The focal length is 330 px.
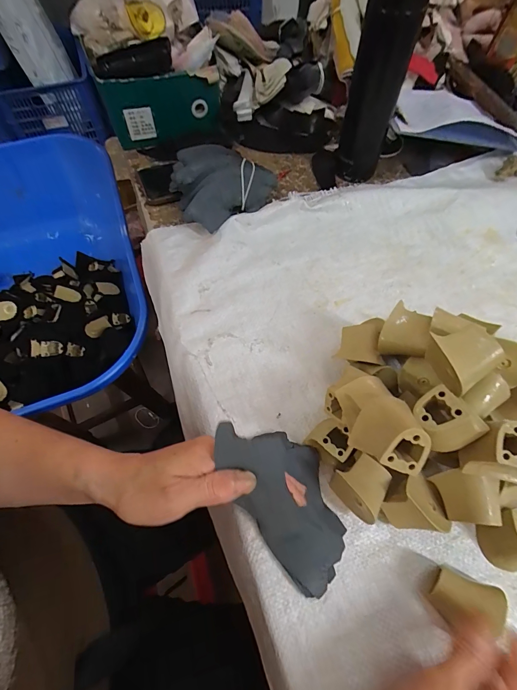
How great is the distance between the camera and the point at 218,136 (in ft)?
1.848

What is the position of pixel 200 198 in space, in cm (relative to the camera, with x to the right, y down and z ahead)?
(-7.5, -19.0, 42.4)

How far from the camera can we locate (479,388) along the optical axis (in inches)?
9.82

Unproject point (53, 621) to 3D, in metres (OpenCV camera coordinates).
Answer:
(-0.178, 0.240, 0.284)

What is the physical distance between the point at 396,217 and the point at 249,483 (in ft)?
1.365

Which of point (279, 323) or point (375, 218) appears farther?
point (375, 218)

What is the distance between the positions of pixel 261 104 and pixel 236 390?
0.516 m

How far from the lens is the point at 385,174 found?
53.3 cm

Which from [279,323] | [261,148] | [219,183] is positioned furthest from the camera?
[261,148]

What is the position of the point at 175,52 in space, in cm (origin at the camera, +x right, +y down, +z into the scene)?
(-13.5, -47.7, 53.4)

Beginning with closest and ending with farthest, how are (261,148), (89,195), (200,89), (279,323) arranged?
(279,323) < (200,89) < (261,148) < (89,195)

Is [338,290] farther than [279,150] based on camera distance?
No

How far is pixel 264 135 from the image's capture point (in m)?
0.562

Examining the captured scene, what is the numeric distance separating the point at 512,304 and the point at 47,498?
0.533 metres

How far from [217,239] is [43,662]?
44.5 centimetres

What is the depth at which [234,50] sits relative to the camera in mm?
582

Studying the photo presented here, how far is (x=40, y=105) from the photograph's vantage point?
1.332 m

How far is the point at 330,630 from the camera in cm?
25.0

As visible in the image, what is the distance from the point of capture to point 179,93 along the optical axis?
0.499 meters

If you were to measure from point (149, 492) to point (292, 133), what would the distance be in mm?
598

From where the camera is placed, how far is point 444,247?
439mm

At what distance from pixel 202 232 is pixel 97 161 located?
1.337 feet

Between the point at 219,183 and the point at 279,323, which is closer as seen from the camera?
the point at 279,323
